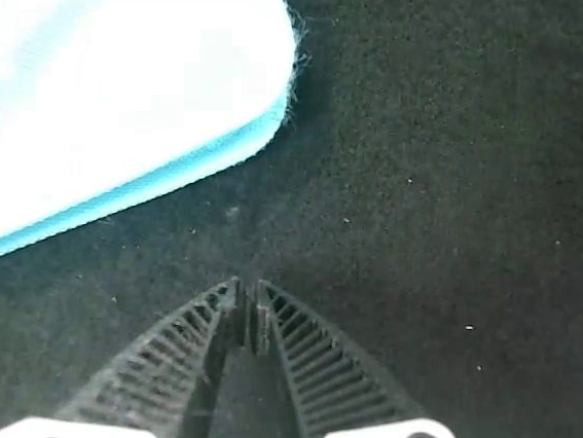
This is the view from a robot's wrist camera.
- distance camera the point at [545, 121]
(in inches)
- 6.3 inches
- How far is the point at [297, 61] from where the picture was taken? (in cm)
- 16.9 centimeters
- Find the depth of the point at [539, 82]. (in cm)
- 16.1 centimeters
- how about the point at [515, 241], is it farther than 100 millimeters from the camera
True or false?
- true
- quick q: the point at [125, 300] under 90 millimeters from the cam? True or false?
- false
